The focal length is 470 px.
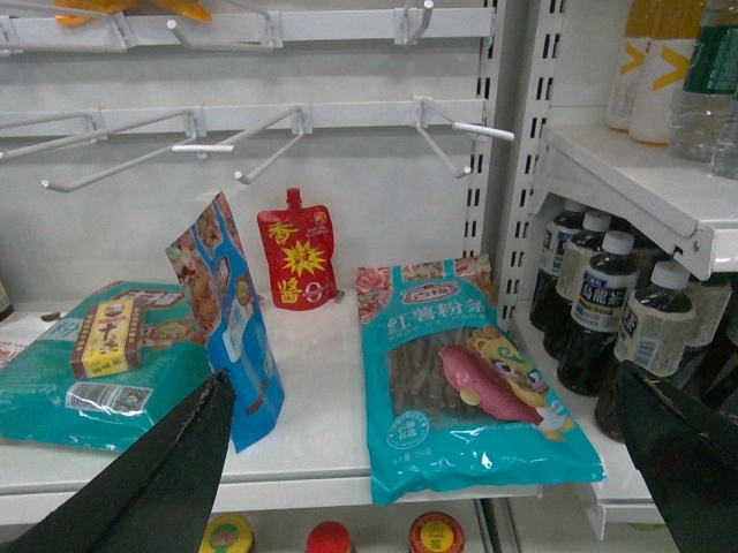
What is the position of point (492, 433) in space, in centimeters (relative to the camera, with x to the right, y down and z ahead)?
(10.4, 13.3, 42.2)

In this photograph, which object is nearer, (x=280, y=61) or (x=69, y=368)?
(x=69, y=368)

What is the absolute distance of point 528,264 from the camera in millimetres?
736

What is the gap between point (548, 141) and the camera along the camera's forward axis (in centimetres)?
60.5

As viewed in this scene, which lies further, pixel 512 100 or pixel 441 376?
pixel 512 100

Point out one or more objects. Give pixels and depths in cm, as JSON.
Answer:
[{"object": "teal bag", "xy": [461, 381], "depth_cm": 47.0}]

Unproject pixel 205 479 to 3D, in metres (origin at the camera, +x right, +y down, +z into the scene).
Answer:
(-0.032, 0.035, 0.085)

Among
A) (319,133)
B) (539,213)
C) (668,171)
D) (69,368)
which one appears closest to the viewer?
(668,171)

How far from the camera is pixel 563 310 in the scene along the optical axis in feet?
2.069

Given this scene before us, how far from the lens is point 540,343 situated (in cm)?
69.4

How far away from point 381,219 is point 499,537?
0.538 meters

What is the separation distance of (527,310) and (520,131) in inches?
11.43

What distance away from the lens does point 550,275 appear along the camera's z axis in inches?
26.47

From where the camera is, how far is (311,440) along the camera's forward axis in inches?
18.40

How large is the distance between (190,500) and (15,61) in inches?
27.14

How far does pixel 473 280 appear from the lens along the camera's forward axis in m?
0.667

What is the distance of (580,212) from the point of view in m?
0.639

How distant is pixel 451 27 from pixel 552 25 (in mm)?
135
